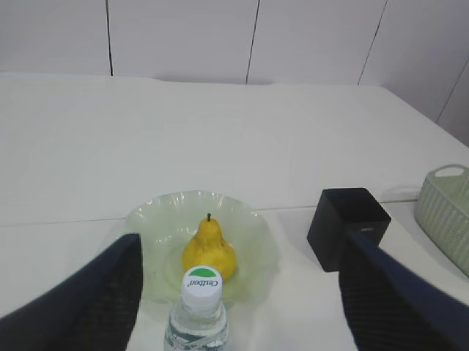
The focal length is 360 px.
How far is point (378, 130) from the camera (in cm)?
96.8
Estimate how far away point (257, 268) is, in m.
0.499
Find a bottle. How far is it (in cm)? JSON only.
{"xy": [198, 323], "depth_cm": 29.1}
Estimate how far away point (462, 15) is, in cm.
117.0
